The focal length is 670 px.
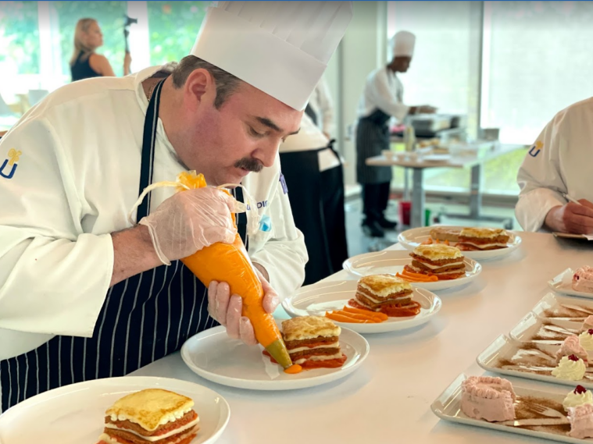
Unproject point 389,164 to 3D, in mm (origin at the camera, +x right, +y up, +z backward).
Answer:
(817, 508, -5848)

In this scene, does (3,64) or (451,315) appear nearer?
(451,315)

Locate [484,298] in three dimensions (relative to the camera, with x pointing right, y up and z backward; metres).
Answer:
(0.53, -0.21, -1.86)

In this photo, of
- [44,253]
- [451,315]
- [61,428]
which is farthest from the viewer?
[451,315]

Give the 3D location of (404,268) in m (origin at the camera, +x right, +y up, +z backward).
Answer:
(0.33, -0.14, -2.04)

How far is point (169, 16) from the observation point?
7.81 meters

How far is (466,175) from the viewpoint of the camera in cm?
903

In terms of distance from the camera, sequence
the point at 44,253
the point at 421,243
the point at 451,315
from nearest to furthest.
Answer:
the point at 44,253
the point at 451,315
the point at 421,243

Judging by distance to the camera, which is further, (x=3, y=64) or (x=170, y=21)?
(x=170, y=21)

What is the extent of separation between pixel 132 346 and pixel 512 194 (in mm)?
7733

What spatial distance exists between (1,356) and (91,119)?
58 centimetres

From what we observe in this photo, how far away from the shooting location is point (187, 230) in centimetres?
137

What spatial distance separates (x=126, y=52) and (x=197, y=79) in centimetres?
571

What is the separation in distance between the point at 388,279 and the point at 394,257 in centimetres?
54

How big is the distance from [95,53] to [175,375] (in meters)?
5.23

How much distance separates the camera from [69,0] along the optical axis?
22.9ft

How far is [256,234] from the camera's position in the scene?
6.20 feet

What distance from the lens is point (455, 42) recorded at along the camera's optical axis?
875 cm

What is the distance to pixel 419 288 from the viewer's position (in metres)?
1.84

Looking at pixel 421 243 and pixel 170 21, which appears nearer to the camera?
pixel 421 243

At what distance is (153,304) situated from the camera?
5.22 feet

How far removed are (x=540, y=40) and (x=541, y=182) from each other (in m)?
6.07

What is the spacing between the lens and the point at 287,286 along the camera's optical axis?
1.87 meters
